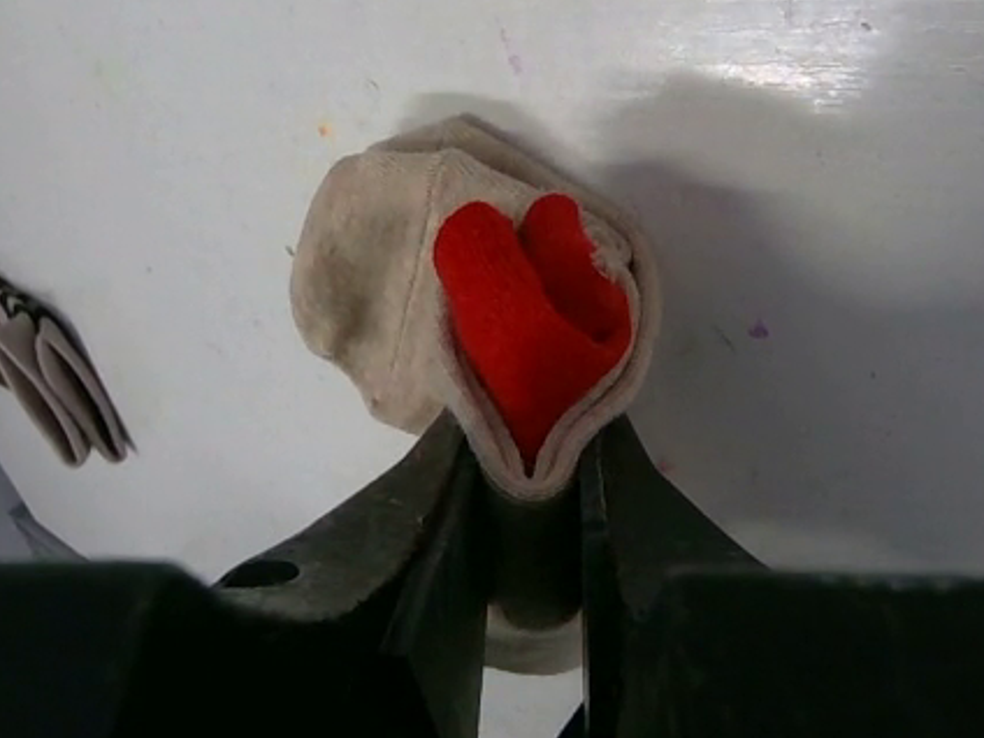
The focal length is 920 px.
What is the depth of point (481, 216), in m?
0.121
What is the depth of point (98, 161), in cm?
26.0
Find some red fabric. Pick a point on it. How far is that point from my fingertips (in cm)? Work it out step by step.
Where the fingertips would meet: pixel (540, 403), depth ≈ 14.9 cm
Red fabric: pixel (541, 323), depth ≈ 11.3 cm
Ahead = object depth - fingertip depth = 11.3 - 14.9 = -3.6 cm
Right of the fingertips ≈ 0.1 cm
Down from the fingertips ≈ -1.4 cm
Total distance = sqrt(ahead^2 + right^2 + down^2) = sqrt((-3.6)^2 + 0.1^2 + (-1.4)^2) = 3.9 cm
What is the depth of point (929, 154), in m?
0.107
